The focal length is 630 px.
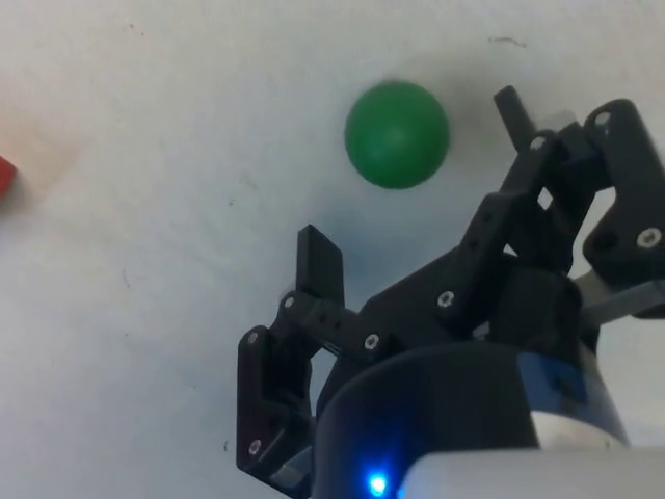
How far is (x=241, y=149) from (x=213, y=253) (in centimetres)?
6.8

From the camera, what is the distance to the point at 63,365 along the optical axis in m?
0.401

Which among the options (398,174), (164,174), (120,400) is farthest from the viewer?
(120,400)

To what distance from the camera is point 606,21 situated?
0.256 metres

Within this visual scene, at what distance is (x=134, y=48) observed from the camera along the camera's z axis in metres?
0.263

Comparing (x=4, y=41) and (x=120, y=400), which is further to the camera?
(x=120, y=400)

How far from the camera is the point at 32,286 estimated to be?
0.354 metres

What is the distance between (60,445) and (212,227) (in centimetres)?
24.6

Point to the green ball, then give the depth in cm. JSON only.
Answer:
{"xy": [397, 134], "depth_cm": 24.9}

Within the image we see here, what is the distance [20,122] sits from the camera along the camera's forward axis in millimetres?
285

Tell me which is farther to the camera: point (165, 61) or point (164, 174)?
point (164, 174)

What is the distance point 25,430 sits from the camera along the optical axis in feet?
1.481

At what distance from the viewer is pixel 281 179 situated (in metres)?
0.306

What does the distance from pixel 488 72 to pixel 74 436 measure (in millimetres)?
374

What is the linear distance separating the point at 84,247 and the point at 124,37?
122 mm

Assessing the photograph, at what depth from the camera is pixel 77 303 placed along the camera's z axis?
0.363 m

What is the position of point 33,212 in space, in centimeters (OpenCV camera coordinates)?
(-15.1, -2.4, 31.9)

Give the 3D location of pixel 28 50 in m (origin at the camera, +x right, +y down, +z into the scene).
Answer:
(-0.126, -0.087, 0.263)
